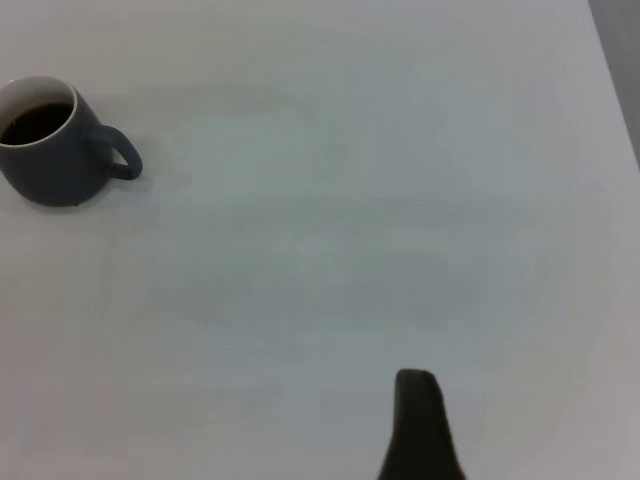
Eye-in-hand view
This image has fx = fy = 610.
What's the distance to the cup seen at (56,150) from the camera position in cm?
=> 50.3 centimetres
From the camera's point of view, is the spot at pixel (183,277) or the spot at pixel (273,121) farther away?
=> The spot at pixel (273,121)
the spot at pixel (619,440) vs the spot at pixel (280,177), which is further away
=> The spot at pixel (280,177)
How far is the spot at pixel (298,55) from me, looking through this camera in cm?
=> 64.9 centimetres
